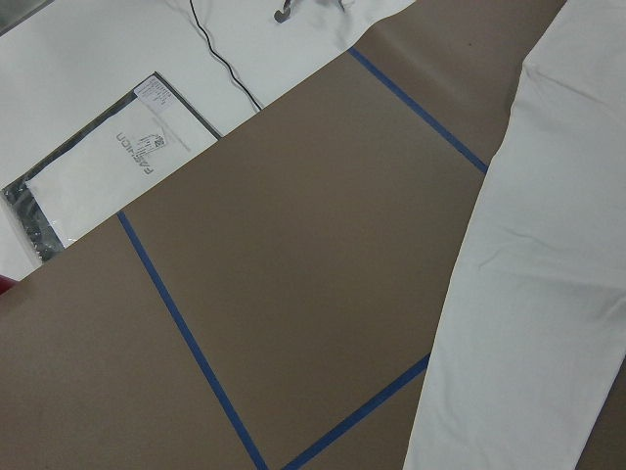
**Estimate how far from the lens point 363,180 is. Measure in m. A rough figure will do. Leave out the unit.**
0.57

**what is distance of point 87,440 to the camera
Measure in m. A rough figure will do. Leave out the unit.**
0.51

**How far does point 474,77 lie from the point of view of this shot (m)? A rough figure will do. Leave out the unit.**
0.60

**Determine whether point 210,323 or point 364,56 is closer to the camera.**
point 210,323

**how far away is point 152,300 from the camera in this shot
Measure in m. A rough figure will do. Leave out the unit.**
0.56

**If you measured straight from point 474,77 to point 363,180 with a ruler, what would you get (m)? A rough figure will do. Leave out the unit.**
0.21

